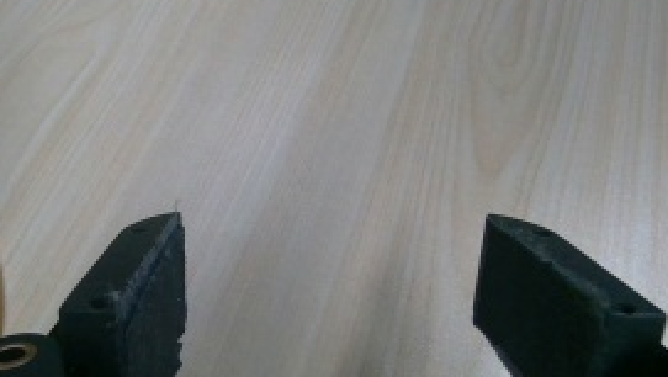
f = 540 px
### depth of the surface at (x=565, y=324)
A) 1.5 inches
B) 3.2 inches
B

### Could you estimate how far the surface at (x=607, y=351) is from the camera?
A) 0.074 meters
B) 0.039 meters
A

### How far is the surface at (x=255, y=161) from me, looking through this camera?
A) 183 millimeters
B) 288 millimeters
A

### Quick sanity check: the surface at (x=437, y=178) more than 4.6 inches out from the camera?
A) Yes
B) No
A

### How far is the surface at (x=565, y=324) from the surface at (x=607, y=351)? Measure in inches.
0.3 inches.

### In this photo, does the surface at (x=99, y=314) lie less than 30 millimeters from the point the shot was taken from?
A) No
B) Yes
A

